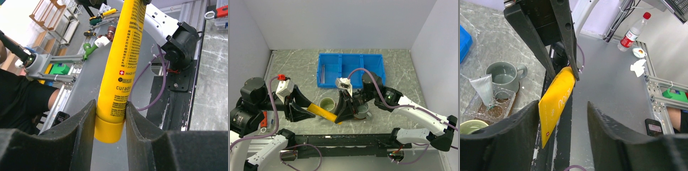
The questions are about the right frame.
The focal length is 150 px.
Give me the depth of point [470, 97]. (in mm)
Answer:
505mm
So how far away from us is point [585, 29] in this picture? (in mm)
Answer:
888mm
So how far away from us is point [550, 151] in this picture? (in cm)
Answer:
49cm
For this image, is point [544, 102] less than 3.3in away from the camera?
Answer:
No
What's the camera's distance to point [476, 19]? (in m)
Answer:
0.70m
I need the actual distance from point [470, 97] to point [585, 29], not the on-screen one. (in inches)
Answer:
26in
